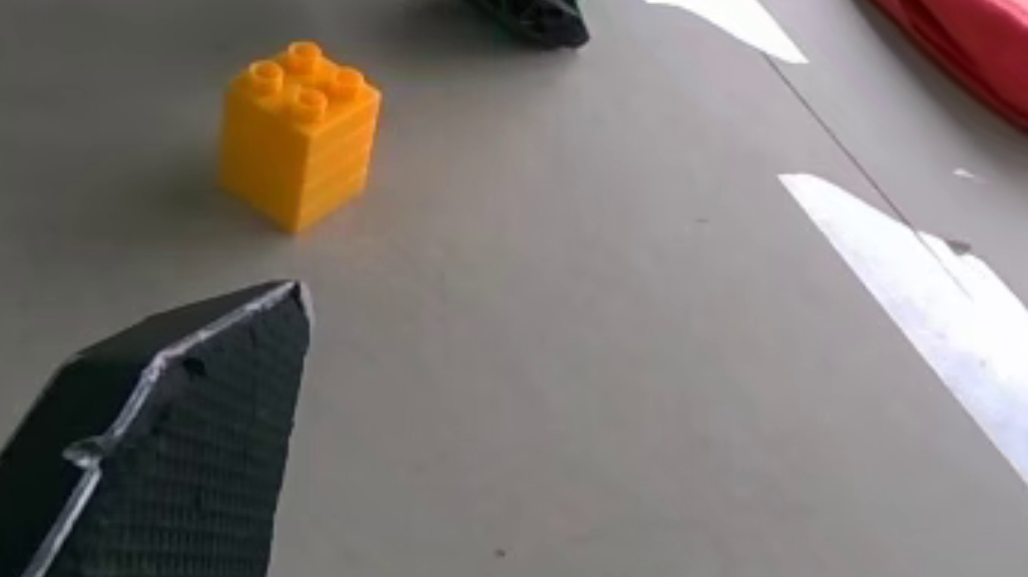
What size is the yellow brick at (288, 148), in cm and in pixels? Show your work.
Real span: about 4.8 cm
Edge pixels: (251, 202), (344, 69)
Span in the image = sqrt((344 - 251)^2 + (202 - 69)^2) = 162 px
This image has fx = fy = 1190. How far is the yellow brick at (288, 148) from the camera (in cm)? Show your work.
Distance from the camera = focal length * real span / span in the image = 1190 * 4.8 / 162 = 35.3 cm
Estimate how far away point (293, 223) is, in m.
0.341
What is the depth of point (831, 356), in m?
0.374
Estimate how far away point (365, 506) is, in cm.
28.2
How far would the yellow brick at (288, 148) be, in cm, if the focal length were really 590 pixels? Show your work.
Distance from the camera = focal length * real span / span in the image = 590 * 4.8 / 162 = 17.5 cm
